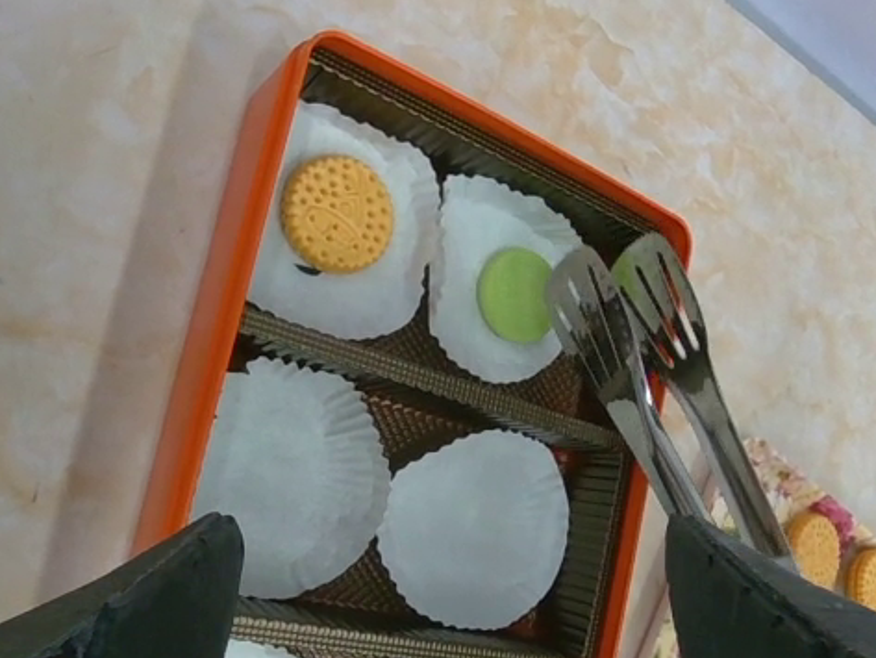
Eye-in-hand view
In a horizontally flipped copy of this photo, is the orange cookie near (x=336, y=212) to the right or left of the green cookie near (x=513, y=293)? right
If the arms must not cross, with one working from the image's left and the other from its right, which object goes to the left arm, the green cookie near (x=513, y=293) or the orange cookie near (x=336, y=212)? the orange cookie
